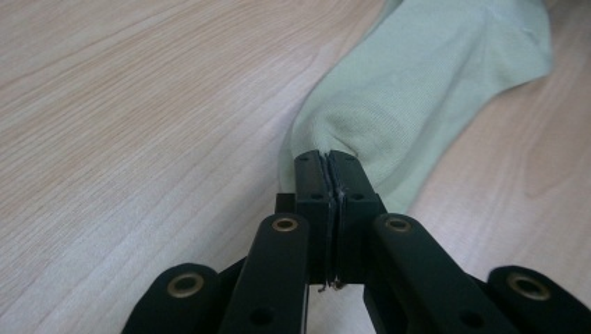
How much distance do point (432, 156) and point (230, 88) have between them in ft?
0.344

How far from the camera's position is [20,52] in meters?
0.153

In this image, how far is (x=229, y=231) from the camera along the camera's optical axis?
0.418 ft

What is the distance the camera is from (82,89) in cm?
14.8

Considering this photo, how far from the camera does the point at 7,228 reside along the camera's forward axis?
120mm

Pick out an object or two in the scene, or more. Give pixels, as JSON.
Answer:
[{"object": "sock", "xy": [425, 84]}]

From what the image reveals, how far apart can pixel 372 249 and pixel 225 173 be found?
83 millimetres

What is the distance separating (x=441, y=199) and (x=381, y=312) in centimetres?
8.8

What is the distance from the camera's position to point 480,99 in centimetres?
16.3

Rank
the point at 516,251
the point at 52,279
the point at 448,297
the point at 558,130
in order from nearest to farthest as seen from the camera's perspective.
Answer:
1. the point at 448,297
2. the point at 52,279
3. the point at 516,251
4. the point at 558,130

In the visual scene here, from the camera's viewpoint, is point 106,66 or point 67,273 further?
point 106,66

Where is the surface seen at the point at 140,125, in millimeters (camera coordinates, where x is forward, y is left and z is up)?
(143, 74, 20)

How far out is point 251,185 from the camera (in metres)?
0.136

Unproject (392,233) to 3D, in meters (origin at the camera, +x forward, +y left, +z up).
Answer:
(0.070, -0.022, -0.015)

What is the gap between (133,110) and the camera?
14.5 cm

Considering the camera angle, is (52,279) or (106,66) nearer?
(52,279)

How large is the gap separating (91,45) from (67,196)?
0.084 meters

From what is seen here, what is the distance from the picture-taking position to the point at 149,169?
0.442ft
